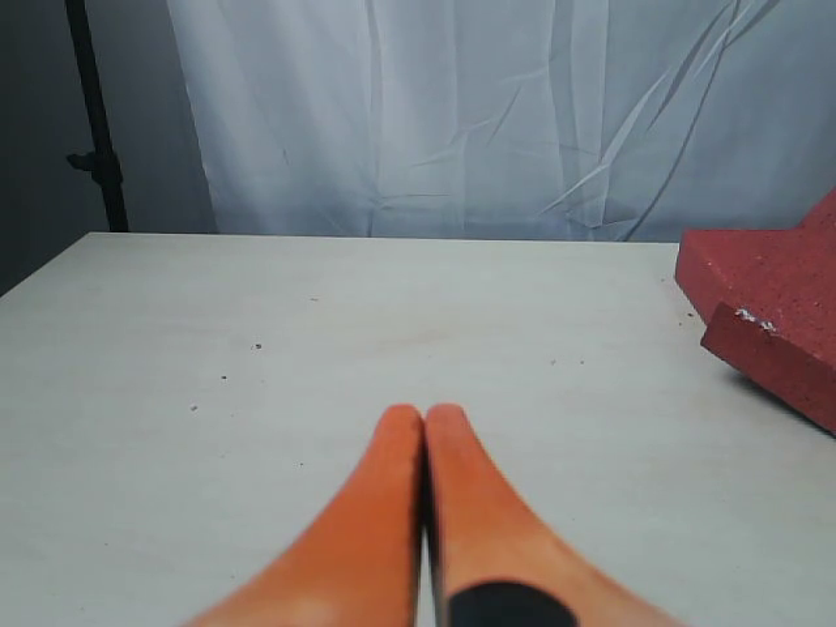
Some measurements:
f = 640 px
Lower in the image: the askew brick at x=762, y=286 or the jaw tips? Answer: the jaw tips
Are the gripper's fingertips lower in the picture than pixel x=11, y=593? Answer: no
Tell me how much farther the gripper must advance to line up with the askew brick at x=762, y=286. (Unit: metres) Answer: 0.35 metres
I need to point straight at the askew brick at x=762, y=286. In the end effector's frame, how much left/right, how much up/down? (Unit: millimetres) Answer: right 256 millimetres and down 100 millimetres
